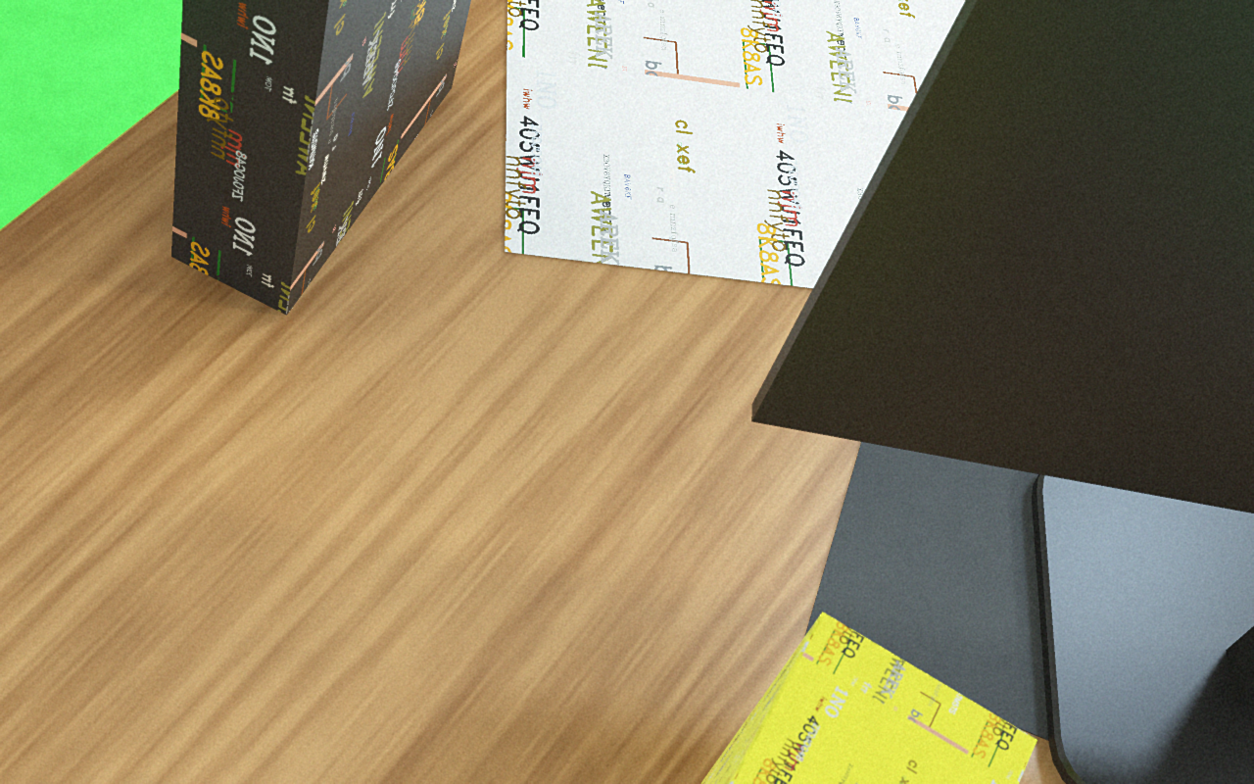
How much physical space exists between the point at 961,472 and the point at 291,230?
0.32 meters

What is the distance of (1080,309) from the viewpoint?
2.017 ft

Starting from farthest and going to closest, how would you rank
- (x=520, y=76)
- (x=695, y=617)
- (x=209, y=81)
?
1. (x=520, y=76)
2. (x=695, y=617)
3. (x=209, y=81)

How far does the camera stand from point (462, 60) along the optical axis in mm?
905

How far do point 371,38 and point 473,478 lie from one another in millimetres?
187

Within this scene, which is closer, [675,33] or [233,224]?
[233,224]

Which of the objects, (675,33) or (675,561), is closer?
(675,561)

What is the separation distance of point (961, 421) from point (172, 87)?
1429 millimetres

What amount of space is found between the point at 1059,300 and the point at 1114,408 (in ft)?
0.23

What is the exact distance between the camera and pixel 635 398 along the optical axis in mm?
819

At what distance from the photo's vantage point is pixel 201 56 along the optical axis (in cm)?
69.4

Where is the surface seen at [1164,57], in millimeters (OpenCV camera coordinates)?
(151, -94, 518)

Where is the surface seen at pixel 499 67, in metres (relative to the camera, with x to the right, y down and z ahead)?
(-0.063, -0.160, 0.908)

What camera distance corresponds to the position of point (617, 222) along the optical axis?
2.852ft

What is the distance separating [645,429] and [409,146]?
18.0 cm

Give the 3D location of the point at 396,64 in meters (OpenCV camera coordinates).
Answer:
(-0.096, -0.137, 0.771)

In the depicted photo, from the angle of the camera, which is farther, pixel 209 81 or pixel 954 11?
pixel 954 11

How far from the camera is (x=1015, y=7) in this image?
50.6cm

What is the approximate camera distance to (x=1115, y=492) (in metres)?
0.84

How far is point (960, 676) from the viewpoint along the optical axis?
0.78m

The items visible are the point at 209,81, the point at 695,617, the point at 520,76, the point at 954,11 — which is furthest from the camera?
the point at 954,11

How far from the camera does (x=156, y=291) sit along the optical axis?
792 millimetres

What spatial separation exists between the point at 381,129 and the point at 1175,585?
0.40 metres
